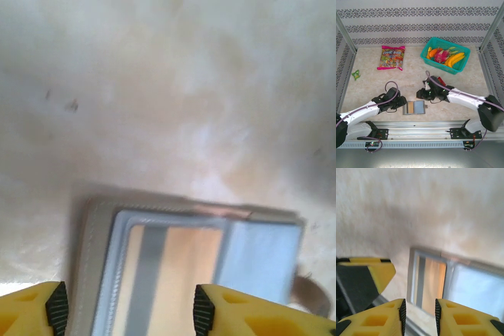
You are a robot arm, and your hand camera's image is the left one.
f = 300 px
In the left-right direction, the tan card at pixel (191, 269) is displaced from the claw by 3.2 cm to the right.
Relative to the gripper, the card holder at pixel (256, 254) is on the right.
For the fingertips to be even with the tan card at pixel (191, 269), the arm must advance 5.3 cm.
